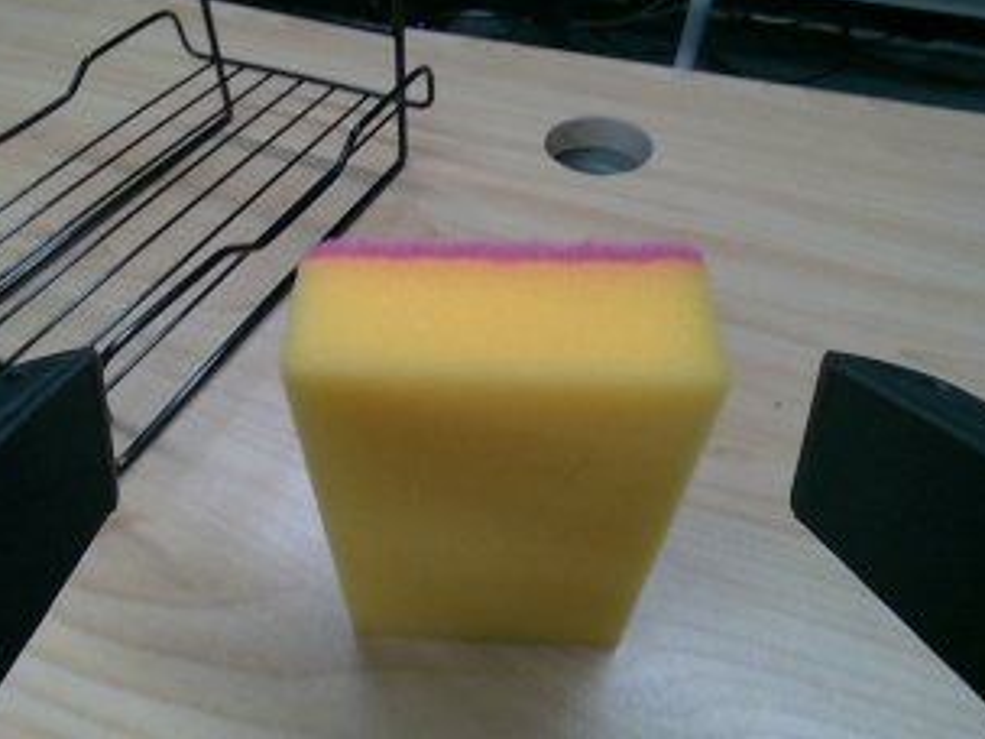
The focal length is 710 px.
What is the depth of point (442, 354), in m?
0.110
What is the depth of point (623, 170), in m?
0.341
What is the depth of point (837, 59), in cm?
166.2
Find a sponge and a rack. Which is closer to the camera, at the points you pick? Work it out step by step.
Sponge: at (507, 371), depth ≈ 10.9 cm
Rack: at (196, 170), depth ≈ 34.4 cm
Compare the depths: 10.9 < 34.4
Closer to the camera: sponge
